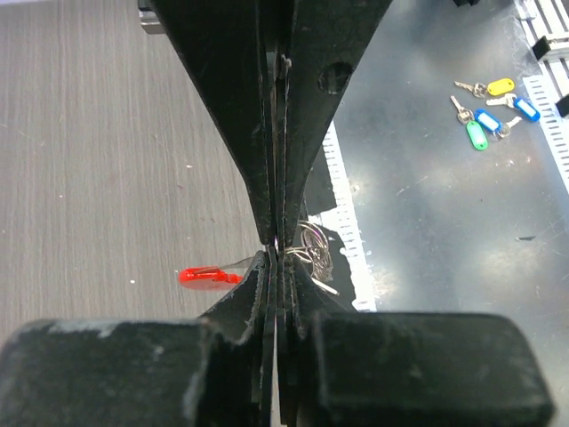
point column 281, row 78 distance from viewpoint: 9.2 cm
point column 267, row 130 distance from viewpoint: 10.2 cm
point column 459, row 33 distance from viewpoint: 60.9 cm
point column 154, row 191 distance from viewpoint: 51.9 cm
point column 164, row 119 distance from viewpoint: 55.3 cm
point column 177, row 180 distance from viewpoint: 52.6 cm
